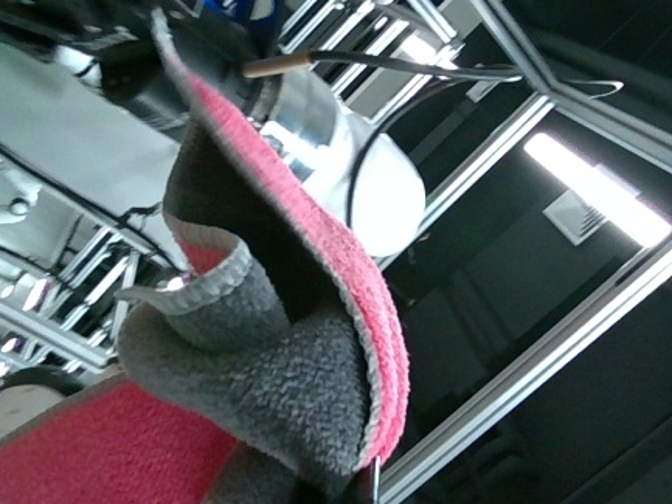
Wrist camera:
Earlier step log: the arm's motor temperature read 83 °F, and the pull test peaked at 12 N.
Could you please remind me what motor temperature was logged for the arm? 83 °F
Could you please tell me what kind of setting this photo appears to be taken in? An indoor workspace with metal framing
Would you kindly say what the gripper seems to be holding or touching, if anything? A pink and grey cloth
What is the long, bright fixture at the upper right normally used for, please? Lighting the room
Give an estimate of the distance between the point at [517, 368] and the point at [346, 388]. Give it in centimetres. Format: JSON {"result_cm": 80.7}
